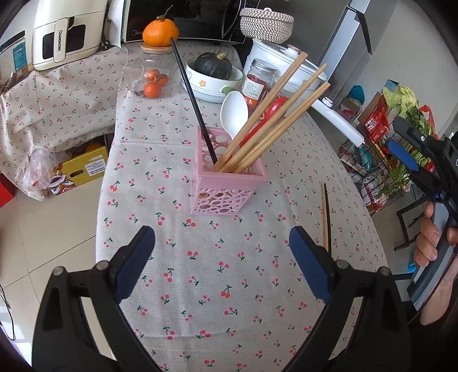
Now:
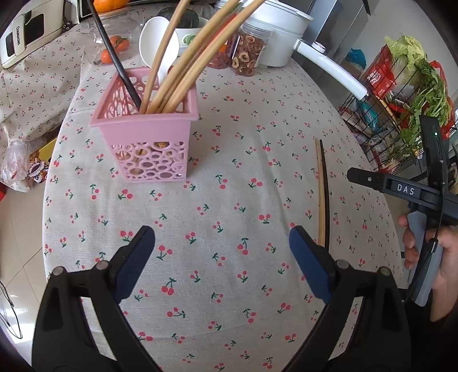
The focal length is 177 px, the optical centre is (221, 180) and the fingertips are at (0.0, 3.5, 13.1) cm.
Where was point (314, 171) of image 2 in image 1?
[320, 209]
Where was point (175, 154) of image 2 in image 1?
[241, 197]
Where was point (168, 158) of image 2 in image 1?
[233, 200]
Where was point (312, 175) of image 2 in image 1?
[318, 211]
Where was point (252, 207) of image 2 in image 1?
[280, 235]
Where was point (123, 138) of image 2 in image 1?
[214, 185]
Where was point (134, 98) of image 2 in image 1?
[211, 152]
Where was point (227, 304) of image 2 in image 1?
[265, 302]
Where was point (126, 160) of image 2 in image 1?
[203, 199]
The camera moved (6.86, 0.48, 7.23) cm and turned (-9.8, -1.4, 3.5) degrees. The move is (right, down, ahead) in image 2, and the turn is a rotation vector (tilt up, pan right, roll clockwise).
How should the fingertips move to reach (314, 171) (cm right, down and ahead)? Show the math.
Match in image 1: (320, 209)
Lens distortion: too large to triangulate
Estimated depth: about 24.3 cm
Right of the camera: about 14.4 cm
Down from the camera: about -1.2 cm
Offset = (right, down, depth) - fingertips = (14.4, -1.2, 24.3) - (0.0, 3.5, 13.1) = (14.4, -4.7, 11.2) cm
Would the fingertips close on that exact spot? no
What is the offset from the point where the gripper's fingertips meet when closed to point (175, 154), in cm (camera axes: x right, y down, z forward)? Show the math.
Match in image 1: (241, 197)
Lens distortion: small
With the camera's turn undone = (241, 197) rotated by (9.8, 1.4, -3.5) degrees = (245, 165)
Shift in x = 245 - 175 = 70 px
Pixels from centre = 245 - 221 = 24 px
Depth = (focal length * move right - pixels from centre * move ahead) / shift = (177 * 6.86 - 24 * 7.23) / 70 = (1214.22 - 173.52) / 70 = 1040.7 / 70 = 14.9 cm
Right of the camera: about -4.0 cm
Down from the camera: about -2.3 cm
Offset = (right, down, depth) - fingertips = (-4.0, -2.3, 14.9) - (0.0, 3.5, 13.1) = (-4.0, -5.8, 1.8) cm
Would the fingertips close on that exact spot? no
